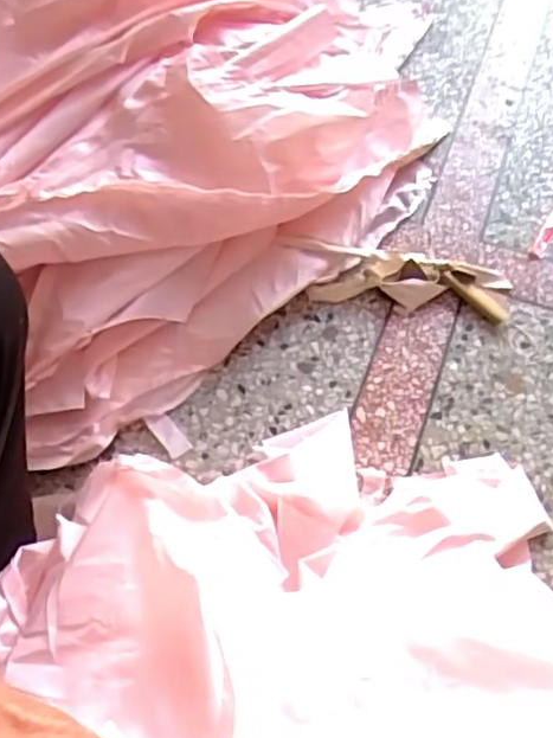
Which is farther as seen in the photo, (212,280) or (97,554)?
(212,280)

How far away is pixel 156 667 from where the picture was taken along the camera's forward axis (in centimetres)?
44.6

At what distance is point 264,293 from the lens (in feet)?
2.309

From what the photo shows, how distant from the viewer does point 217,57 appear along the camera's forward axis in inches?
25.39

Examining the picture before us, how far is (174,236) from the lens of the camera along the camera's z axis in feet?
2.124

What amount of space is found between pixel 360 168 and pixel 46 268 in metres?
0.342

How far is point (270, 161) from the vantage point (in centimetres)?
65.1

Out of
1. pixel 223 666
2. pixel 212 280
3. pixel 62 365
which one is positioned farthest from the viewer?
pixel 212 280

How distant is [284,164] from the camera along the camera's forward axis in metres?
0.664

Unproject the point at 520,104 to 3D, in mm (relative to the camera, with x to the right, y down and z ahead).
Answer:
(310, -336, 889)

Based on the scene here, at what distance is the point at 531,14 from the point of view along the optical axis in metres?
0.979

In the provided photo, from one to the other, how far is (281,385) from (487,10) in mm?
659

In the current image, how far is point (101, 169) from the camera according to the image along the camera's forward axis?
0.609 m

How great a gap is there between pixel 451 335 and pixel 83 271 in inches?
14.48

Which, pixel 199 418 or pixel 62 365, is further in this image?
pixel 199 418

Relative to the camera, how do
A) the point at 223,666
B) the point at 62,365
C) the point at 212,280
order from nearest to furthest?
the point at 223,666, the point at 62,365, the point at 212,280

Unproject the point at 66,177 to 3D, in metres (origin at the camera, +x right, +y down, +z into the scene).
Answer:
(-0.178, -0.163, 0.600)

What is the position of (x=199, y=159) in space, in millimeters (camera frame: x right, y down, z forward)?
(-69, -188, 632)

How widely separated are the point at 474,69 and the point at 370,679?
779 mm

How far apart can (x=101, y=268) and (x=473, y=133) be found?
0.509 m

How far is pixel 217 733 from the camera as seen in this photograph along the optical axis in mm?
425

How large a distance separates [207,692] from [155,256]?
36.9 centimetres

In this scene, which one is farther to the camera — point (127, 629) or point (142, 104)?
point (142, 104)
